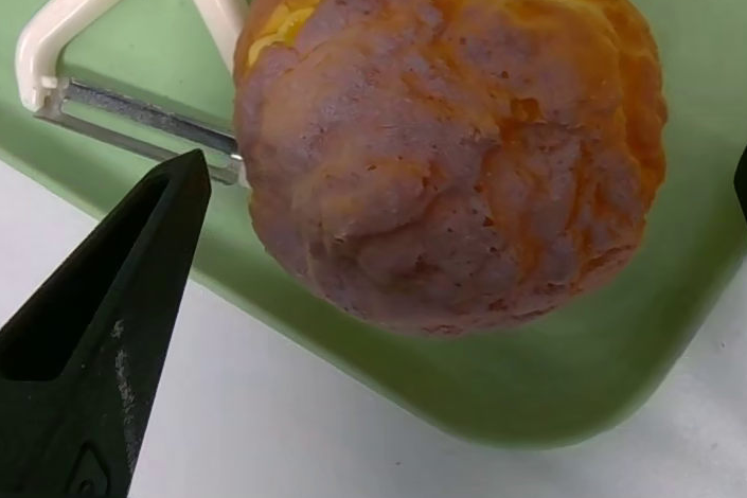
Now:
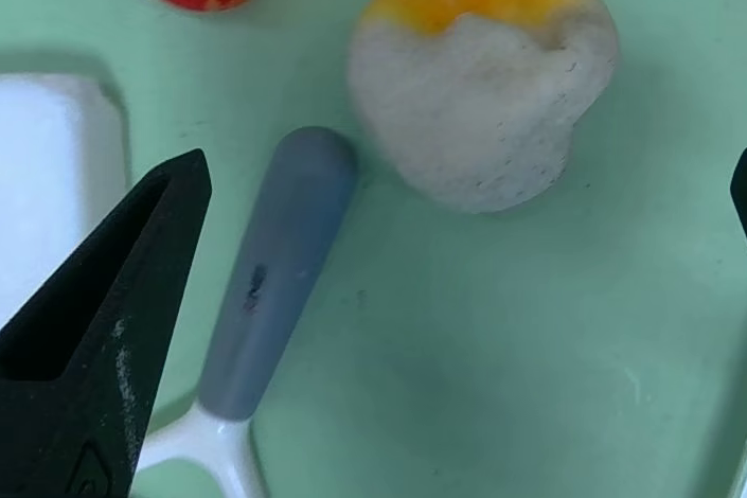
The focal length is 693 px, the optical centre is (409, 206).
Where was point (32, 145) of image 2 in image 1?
out of view
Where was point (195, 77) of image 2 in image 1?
out of view
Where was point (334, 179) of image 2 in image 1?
out of view
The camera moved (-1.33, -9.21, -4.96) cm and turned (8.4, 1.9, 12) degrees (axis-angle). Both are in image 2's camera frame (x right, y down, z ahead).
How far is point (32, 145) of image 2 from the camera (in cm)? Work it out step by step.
In image 1: out of view, so can't triangulate
Depth by eye ≈ 18.7 cm
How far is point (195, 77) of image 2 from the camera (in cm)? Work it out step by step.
In image 1: out of view, so can't triangulate
Depth by eye ≈ 20.8 cm
